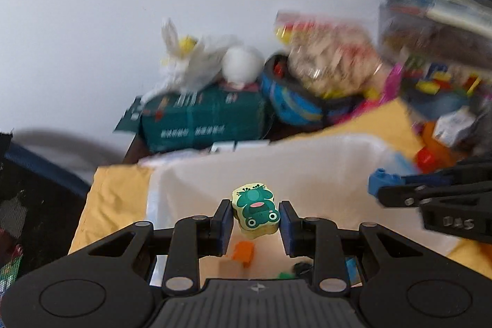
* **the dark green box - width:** 0.116 m
